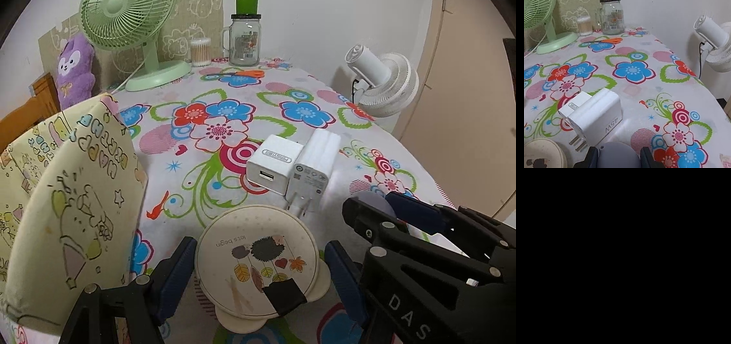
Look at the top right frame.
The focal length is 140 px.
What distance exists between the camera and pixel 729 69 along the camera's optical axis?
489mm

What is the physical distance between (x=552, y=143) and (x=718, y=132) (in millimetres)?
213

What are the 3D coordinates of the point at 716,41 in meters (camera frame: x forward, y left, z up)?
(0.516, -0.399, 0.216)

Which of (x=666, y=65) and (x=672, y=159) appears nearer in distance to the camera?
(x=672, y=159)

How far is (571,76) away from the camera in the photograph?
271 millimetres

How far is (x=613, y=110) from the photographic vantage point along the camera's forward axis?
0.149m

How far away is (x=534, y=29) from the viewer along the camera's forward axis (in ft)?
1.635

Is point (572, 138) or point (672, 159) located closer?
point (672, 159)

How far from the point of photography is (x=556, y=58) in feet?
1.188

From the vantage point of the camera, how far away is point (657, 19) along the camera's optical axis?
0.610m

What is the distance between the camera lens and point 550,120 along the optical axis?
18.0 centimetres

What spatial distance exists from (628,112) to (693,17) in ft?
2.259

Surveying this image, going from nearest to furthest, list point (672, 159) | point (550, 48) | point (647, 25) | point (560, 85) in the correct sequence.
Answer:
1. point (672, 159)
2. point (560, 85)
3. point (550, 48)
4. point (647, 25)

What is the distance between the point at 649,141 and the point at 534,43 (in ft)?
2.181

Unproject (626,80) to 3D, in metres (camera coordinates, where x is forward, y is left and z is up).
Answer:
(0.247, 0.001, 0.007)

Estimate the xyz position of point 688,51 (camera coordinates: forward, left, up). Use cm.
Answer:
(74.4, -35.4, 20.5)

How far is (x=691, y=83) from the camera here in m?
0.239

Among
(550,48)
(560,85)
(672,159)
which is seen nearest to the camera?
(672,159)

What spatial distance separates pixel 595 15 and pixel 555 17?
0.591 ft

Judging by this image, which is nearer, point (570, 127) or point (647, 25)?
point (570, 127)

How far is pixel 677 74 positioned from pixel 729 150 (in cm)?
16.7

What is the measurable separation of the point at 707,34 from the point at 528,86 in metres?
0.671

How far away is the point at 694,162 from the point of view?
0.123 m
